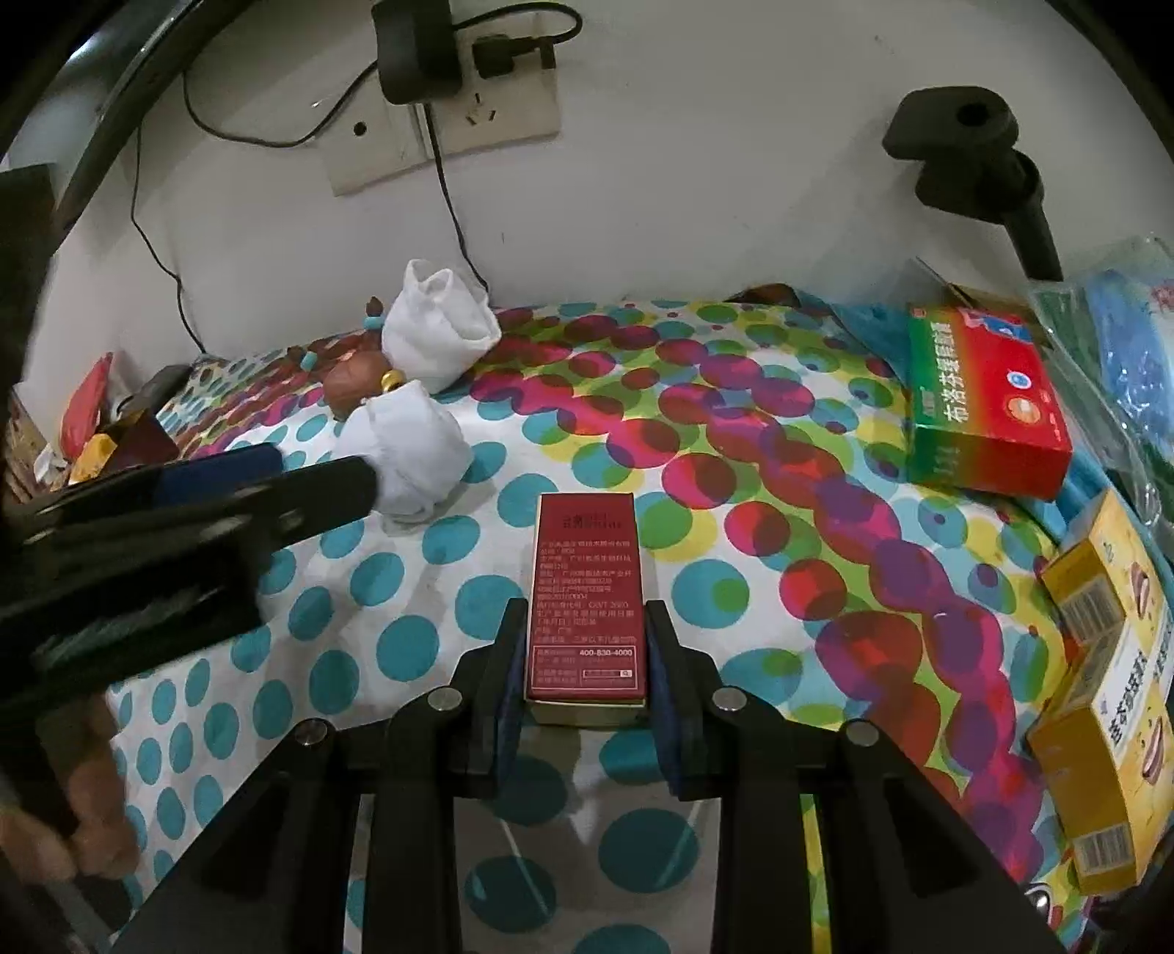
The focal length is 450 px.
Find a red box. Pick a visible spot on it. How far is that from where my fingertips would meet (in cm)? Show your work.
Where the fingertips would meet: pixel (589, 623), depth ≈ 12.9 cm
Red box: pixel (584, 588), depth ≈ 10.5 cm
Forward = object depth − fingertip depth = 10.5 − 12.9 = -2.4 cm
Right of the fingertips ≈ -0.1 cm
Down from the fingertips ≈ -1.5 cm
Total distance = √(forward² + right² + down²) = √((-2.4)² + (-0.1)² + (-1.5)²) = 2.8 cm
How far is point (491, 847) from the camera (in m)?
0.09
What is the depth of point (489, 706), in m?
0.08
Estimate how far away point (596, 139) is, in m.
0.20
